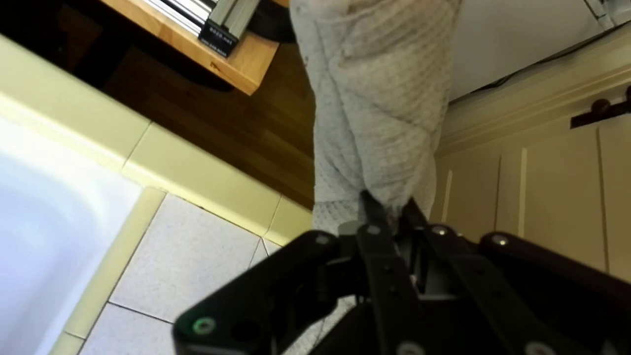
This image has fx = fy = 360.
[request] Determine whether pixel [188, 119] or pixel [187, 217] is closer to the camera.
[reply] pixel [187, 217]
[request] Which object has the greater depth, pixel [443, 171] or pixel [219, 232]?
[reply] pixel [443, 171]
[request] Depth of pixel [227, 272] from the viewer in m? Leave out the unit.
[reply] 0.37
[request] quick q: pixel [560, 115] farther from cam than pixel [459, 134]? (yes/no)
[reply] no
